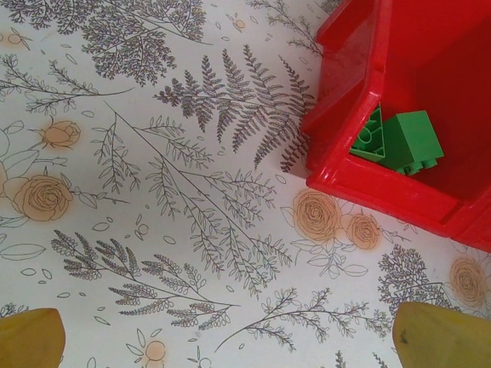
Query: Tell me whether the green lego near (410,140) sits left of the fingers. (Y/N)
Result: N.
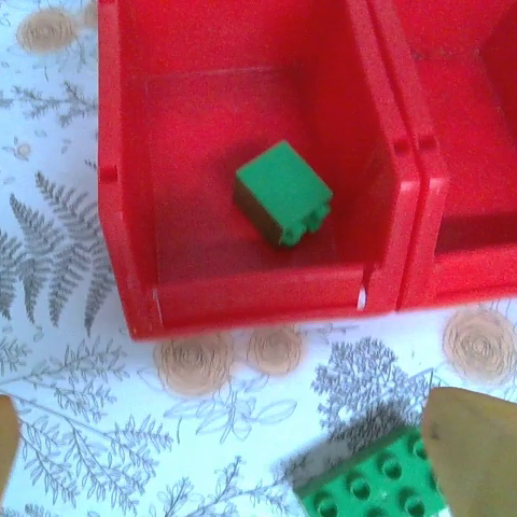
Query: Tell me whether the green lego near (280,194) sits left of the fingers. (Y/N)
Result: N.
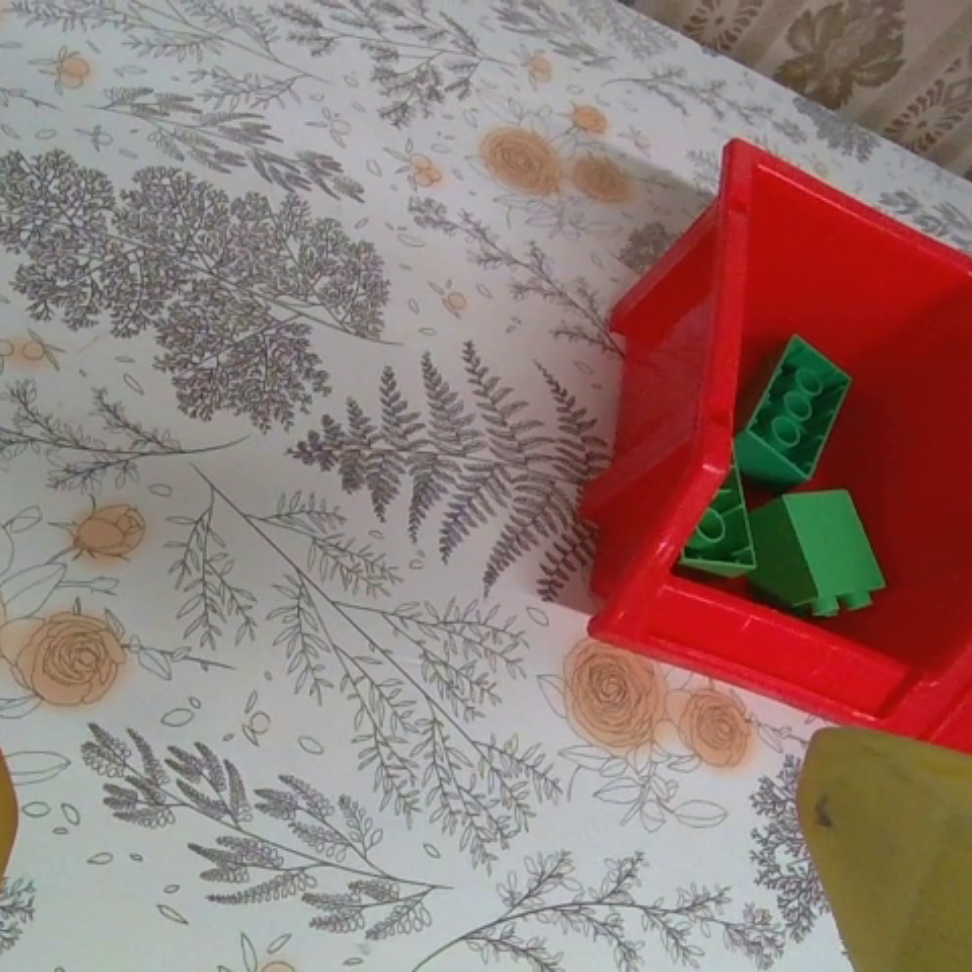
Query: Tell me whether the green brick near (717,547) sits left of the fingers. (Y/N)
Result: N.
